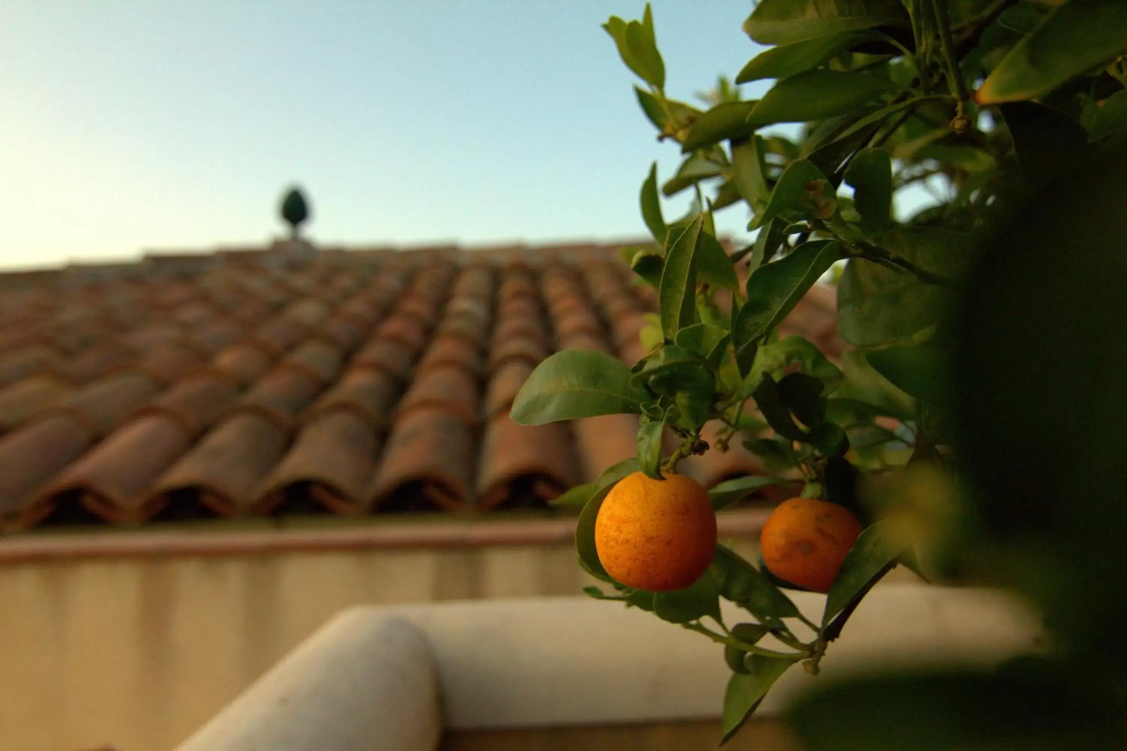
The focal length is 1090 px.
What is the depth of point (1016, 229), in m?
0.350
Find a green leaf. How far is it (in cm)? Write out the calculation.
Pixel: (817, 96)
Edges: (747, 116), (895, 84)
Size in pixels = sqrt((895 - 747)**2 + (116 - 84)**2) = 151 px
True size ~ 8.4 cm
Depth = focal length * true size / size in pixels = 1090 * 8.4 / 151 = 60.6 cm
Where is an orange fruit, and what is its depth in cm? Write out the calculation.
Pixel: (656, 532)
Edges: (595, 544), (715, 521)
Size in pixels = sqrt((715 - 595)**2 + (544 - 521)**2) = 122 px
True size ~ 6.2 cm
Depth = focal length * true size / size in pixels = 1090 * 6.2 / 122 = 55.4 cm
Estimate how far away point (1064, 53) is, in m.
0.503
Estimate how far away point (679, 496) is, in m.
0.552
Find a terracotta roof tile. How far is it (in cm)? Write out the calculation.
Pixel: (227, 465)
Edges: (151, 505), (285, 427)
Size in pixels = sqrt((285 - 151)**2 + (505 - 427)**2) = 155 px
True size ~ 23.5 cm
Depth = focal length * true size / size in pixels = 1090 * 23.5 / 155 = 165.3 cm
